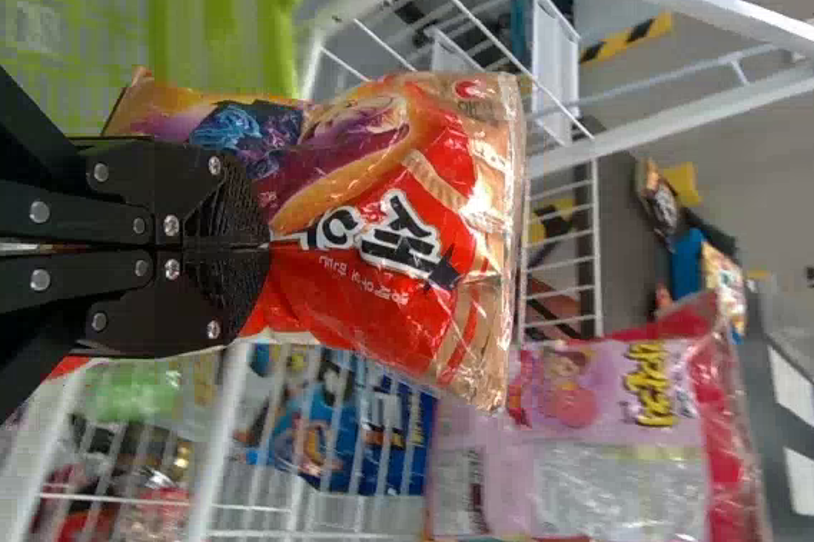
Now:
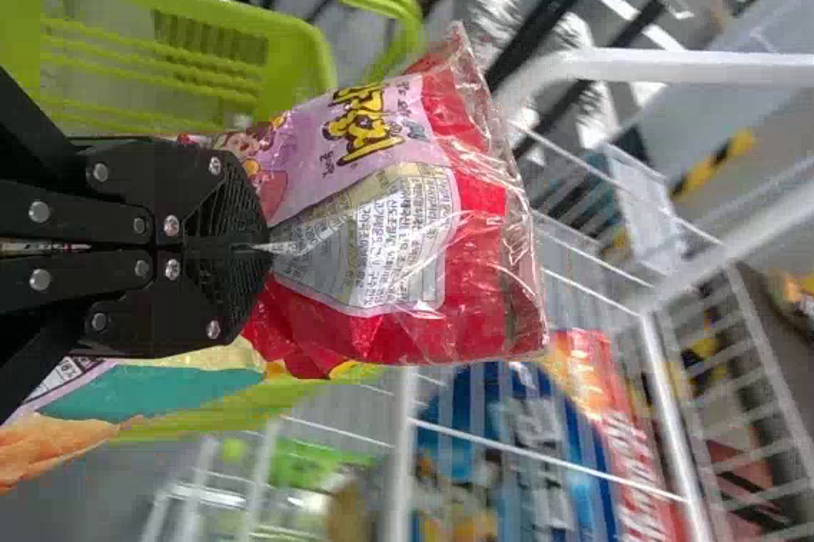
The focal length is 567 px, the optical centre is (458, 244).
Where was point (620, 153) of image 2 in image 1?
[546, 1]
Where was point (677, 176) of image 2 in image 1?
[592, 41]
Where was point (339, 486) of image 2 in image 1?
hidden
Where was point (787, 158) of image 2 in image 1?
[694, 53]
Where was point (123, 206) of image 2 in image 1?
on the gripper
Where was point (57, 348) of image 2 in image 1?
on the gripper
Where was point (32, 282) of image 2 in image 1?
on the gripper
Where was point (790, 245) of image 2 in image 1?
[666, 137]
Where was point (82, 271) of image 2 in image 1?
on the gripper
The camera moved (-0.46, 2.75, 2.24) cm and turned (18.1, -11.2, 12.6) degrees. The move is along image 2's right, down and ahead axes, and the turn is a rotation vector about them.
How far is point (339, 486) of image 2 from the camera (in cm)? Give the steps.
Match in image 1: hidden, so can't triangulate
Depth: about 53.6 cm
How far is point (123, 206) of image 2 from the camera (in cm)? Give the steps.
Match in image 1: it moves with the camera, so can't triangulate
Depth: about 11.8 cm
